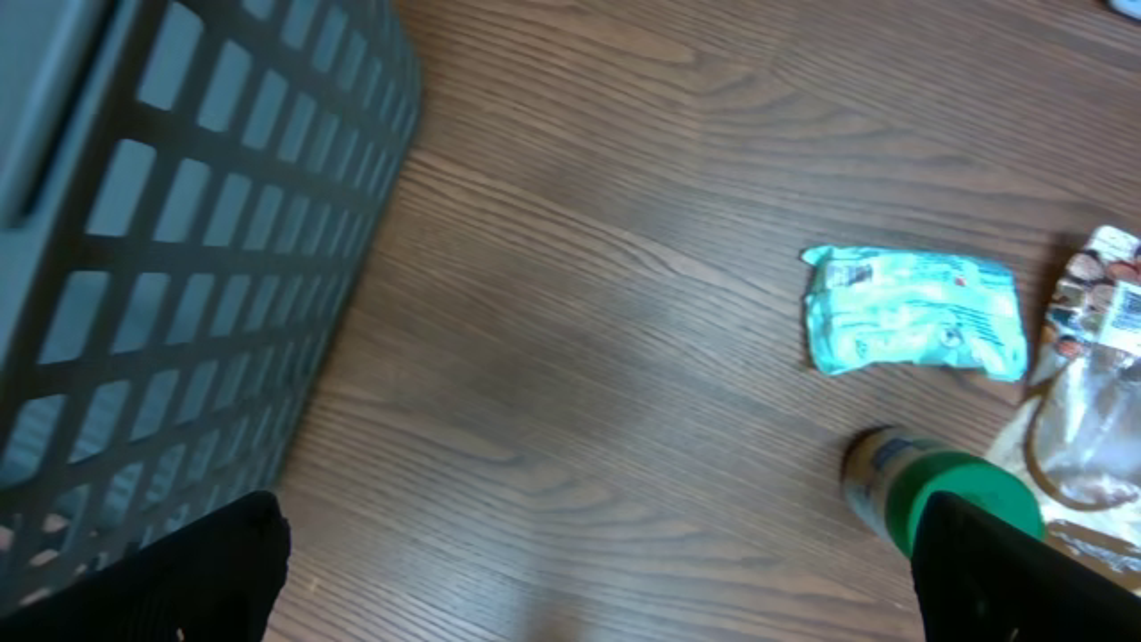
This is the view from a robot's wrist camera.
**Question:** Give me the width of the green packet at (904, 305), please. Roughly is fine.
**Answer:** About 0.07 m.

**Question:** Depth to the green packet at (904, 305), please. Roughly is fine.
**Answer:** About 0.34 m.

